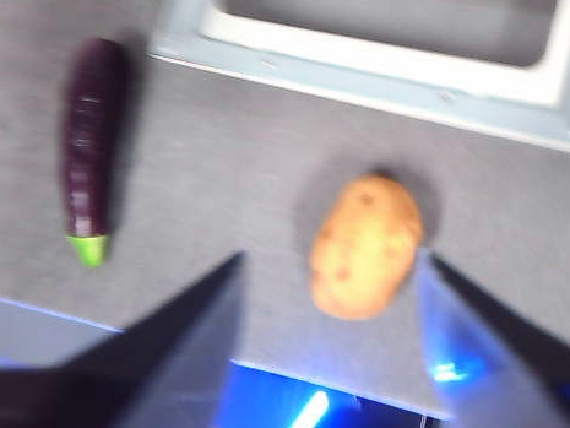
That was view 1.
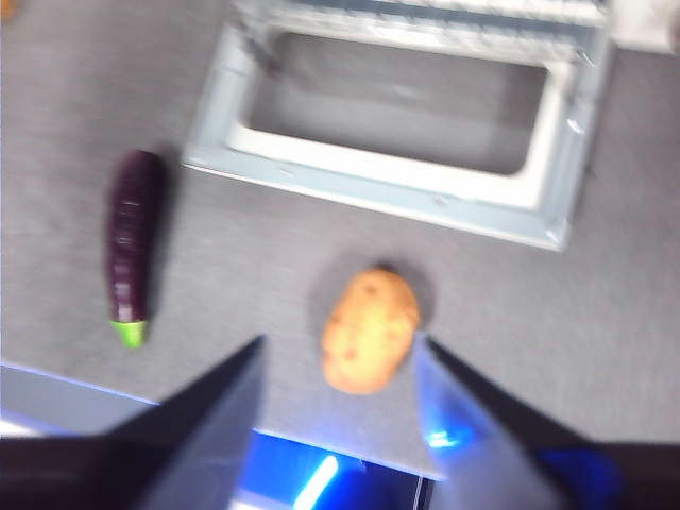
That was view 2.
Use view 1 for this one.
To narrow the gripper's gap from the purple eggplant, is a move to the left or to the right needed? left
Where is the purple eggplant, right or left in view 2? left
